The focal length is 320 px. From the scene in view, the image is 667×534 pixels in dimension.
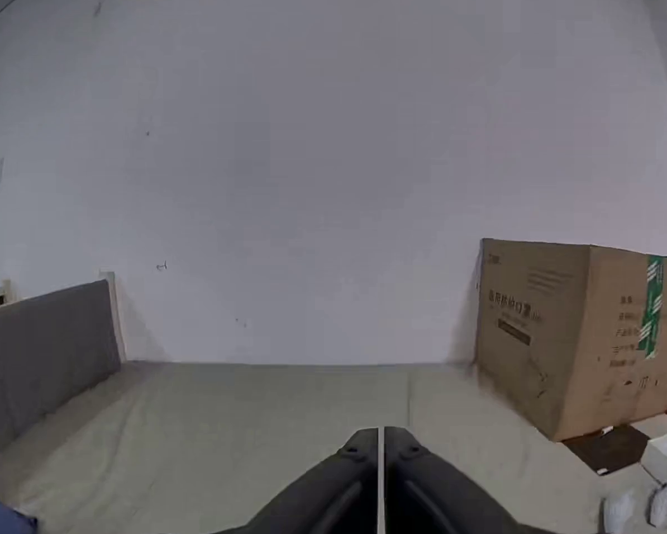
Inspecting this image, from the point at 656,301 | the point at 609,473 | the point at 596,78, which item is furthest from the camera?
the point at 596,78

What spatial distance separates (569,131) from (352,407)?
1.41 meters

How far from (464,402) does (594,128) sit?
1.33 m

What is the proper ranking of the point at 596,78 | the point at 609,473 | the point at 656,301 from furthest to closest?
the point at 596,78
the point at 656,301
the point at 609,473

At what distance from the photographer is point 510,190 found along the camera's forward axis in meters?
1.11

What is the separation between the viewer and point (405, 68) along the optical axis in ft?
3.53

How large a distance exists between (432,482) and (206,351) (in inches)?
50.27

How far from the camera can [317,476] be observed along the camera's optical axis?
0.07 metres

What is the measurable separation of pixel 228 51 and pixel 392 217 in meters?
0.97

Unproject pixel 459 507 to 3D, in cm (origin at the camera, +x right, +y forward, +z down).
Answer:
(2.7, 5.4, 5.5)

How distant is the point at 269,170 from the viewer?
3.728 feet

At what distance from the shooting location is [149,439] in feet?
2.12

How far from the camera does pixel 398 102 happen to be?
43.08 inches

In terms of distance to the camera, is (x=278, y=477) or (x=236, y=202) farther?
(x=236, y=202)

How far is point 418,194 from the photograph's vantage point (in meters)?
1.13

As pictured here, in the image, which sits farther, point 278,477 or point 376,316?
point 376,316

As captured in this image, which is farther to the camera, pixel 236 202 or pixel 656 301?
pixel 236 202

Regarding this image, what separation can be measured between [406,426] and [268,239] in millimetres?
788

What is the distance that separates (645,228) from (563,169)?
63.4 centimetres

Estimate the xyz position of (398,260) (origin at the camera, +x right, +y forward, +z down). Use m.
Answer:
(0.239, 1.156, -0.027)

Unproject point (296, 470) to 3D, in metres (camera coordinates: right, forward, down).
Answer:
(-0.089, 0.572, 0.420)

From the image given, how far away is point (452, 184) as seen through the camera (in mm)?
1121

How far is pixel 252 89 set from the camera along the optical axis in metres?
1.10
